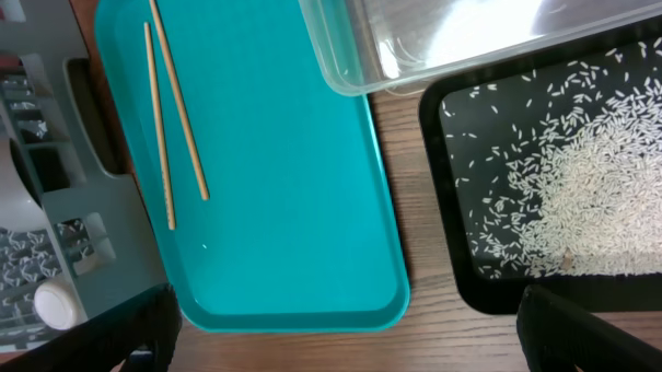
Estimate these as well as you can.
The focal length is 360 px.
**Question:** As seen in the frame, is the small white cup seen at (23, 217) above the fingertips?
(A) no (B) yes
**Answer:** B

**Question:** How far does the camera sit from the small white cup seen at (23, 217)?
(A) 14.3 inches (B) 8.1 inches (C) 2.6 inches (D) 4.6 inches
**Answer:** A

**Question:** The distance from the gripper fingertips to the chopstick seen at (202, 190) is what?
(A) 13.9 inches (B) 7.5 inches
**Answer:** A

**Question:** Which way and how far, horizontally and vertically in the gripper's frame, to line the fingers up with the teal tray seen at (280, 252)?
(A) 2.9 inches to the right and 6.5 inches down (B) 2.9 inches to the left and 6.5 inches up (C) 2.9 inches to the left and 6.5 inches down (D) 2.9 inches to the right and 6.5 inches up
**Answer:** C

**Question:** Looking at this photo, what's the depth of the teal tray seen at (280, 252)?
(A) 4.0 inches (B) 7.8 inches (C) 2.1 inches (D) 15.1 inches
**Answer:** D

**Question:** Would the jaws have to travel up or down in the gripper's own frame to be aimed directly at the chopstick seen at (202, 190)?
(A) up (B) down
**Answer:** B

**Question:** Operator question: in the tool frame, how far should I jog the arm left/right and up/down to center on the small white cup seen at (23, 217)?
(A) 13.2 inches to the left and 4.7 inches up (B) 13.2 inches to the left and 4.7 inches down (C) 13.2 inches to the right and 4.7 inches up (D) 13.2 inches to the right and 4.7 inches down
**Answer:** B

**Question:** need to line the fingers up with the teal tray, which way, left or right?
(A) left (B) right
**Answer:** A

